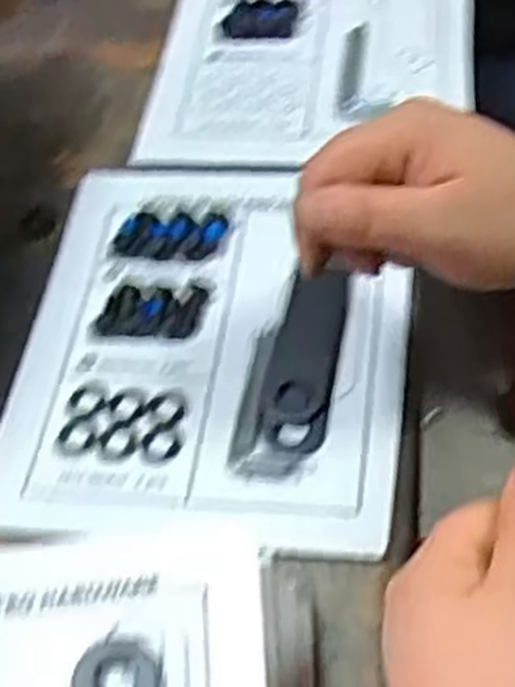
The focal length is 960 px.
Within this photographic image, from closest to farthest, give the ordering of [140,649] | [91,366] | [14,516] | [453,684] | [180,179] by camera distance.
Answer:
[453,684] < [140,649] < [14,516] < [91,366] < [180,179]

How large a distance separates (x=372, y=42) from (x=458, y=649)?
44.3cm

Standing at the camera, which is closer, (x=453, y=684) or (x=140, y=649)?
(x=453, y=684)

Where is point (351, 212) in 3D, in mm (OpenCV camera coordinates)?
(35, -49, 354)

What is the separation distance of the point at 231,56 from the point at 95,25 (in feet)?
0.35

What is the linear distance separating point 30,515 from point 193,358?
0.354 feet

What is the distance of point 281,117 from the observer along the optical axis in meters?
0.57

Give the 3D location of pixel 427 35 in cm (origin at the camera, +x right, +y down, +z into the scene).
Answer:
(10.7, -19.3, 60.0)

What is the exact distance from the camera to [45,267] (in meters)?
0.55

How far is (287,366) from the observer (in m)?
0.46

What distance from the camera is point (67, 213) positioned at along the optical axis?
563 mm

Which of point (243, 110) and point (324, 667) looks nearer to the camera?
point (324, 667)

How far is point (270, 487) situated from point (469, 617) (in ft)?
0.58

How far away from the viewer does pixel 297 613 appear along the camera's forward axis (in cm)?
39.1

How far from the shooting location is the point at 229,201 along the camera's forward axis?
537 mm

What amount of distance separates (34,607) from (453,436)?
963 millimetres

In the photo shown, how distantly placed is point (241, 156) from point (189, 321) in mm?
120

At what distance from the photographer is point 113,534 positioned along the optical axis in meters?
0.42

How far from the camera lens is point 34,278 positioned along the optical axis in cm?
54.2

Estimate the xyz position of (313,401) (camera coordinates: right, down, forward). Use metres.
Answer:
(0.027, 0.028, 0.451)

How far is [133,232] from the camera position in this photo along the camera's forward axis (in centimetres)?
52.2

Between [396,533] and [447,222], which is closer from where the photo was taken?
[447,222]

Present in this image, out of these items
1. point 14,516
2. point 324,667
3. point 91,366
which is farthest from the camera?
point 91,366
